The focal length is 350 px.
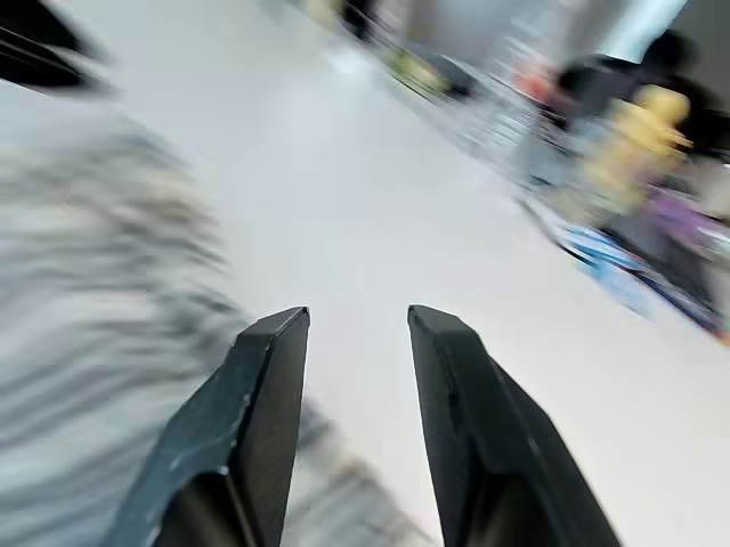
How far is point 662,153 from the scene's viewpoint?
0.471m

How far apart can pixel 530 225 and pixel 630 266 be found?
6.90 inches

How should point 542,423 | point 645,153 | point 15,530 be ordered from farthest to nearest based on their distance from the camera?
point 645,153
point 15,530
point 542,423

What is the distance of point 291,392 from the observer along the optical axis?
0.085 metres

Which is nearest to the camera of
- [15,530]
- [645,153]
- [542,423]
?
[542,423]

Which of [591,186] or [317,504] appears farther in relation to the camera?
[591,186]

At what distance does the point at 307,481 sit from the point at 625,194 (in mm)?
589

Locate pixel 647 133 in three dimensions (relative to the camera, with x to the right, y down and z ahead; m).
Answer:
(0.392, -0.223, 0.477)

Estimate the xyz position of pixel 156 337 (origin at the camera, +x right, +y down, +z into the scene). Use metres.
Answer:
(-0.095, 0.020, 0.158)

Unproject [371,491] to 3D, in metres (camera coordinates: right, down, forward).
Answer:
(0.003, 0.089, 0.157)

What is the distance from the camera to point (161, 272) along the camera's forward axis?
0.603 feet

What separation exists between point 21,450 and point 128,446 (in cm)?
3.3

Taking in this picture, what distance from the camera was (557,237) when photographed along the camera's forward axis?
483 mm

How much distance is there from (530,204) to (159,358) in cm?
54.6

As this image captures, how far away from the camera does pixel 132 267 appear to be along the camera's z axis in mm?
179

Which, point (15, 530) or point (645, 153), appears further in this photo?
point (645, 153)

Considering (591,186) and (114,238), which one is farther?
(591,186)

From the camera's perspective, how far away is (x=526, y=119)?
0.525m

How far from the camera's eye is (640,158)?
19.17 inches

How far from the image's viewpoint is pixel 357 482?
157 millimetres

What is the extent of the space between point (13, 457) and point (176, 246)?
120 mm

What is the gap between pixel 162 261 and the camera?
7.45 inches

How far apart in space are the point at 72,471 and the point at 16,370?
47mm
